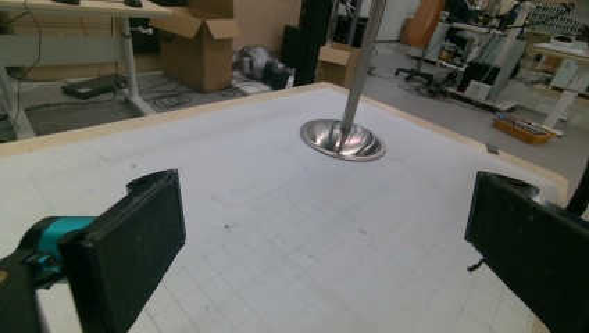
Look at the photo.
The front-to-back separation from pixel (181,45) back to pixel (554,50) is 2.4ft.
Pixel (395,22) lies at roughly 15.3ft from the camera.
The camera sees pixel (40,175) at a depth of 1.1ft.
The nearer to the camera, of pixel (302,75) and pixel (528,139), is pixel (302,75).
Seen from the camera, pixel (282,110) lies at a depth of 2.0ft.
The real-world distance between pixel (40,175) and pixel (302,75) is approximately 4.8ft.
